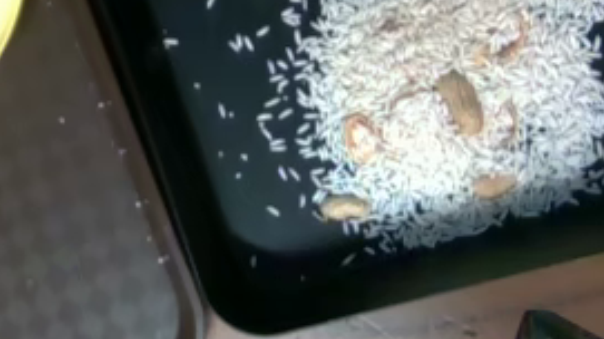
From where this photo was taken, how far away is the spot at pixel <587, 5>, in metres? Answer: Somewhere near 0.32 metres.
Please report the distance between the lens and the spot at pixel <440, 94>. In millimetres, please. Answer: The depth is 319 millimetres.
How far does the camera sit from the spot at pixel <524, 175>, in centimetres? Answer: It's 33 centimetres away.
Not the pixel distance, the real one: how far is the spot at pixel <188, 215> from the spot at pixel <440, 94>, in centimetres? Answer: I'd say 12 centimetres.
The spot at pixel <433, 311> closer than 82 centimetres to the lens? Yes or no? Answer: yes
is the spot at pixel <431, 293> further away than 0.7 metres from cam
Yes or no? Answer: no
